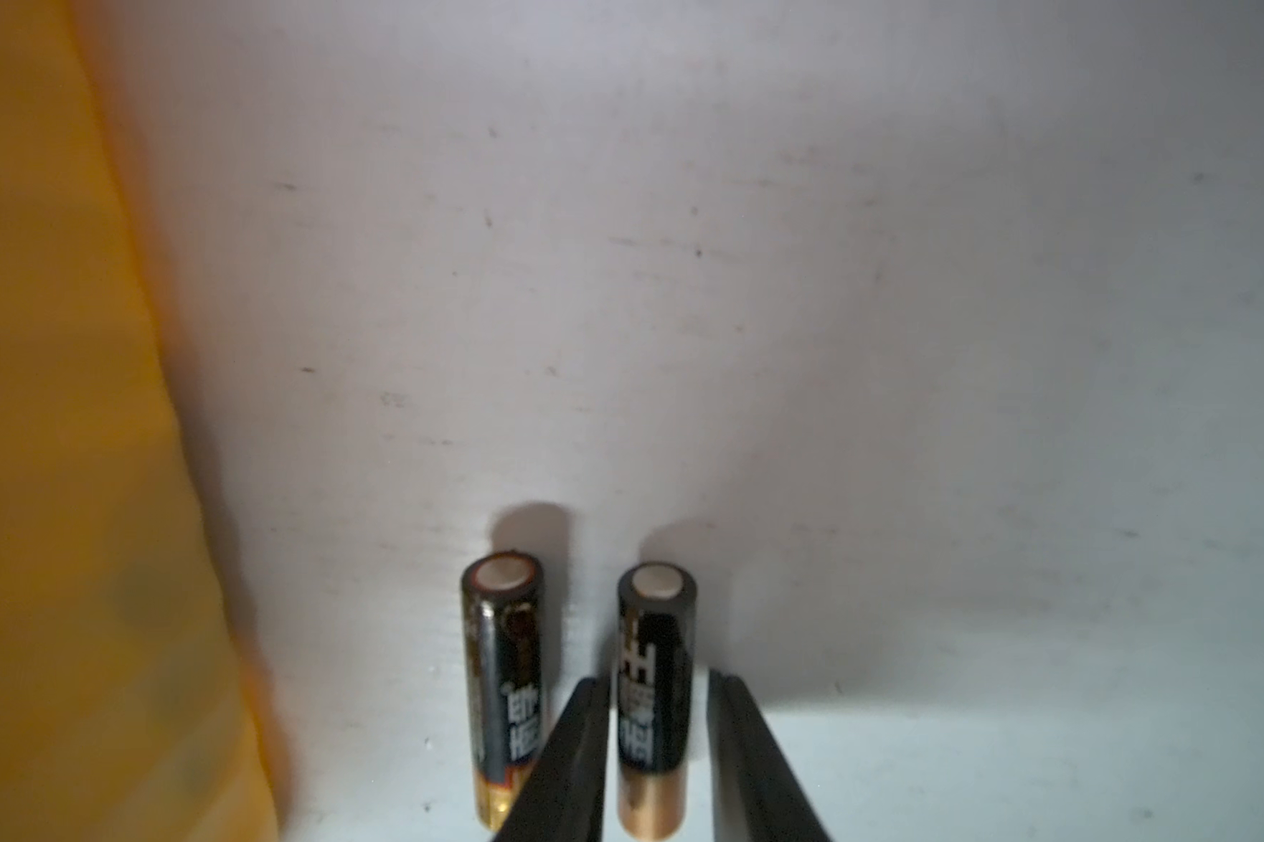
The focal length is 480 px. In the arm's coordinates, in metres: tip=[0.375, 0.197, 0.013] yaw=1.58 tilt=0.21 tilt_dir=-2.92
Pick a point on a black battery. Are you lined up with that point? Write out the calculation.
Black battery: pixel (653, 671)
Spot straight below the gripper: (653, 703)
Offset right in the image ~ 0.000 m
Offset up in the image ~ 0.016 m
Image right, in the arm's axes = (cos(yaw), sin(yaw)) = (cos(1.58), sin(1.58)) = (-0.009, 1.000)
Image up, in the arm's axes = (-sin(yaw), cos(yaw)) = (-1.000, -0.009)
Move = offset right * image right + offset up * image up = 0.000 * (-0.009, 1.000) + 0.016 * (-1.000, -0.009) = (-0.016, 0.000) m
Goal = tip + move = (0.375, 0.197) + (-0.016, 0.000) = (0.359, 0.197) m
Length of the move = sqrt((-0.016)**2 + 0.000**2) = 0.016 m
Lined up (within 0.02 m)? 0.016 < 0.02, so yes
